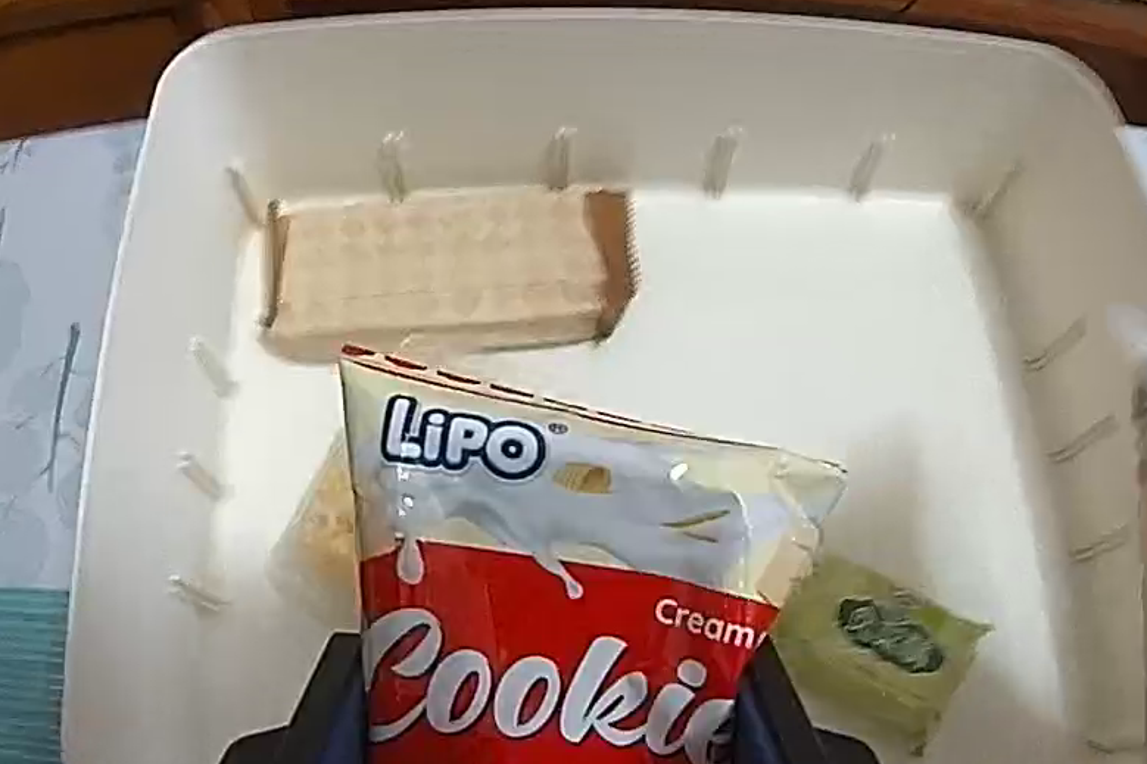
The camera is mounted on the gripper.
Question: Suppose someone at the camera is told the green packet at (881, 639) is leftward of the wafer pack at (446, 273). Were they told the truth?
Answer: No.

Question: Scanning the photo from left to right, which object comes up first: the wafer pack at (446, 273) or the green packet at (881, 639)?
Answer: The wafer pack.

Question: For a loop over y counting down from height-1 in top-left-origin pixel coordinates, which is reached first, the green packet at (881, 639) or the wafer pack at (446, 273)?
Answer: The green packet.

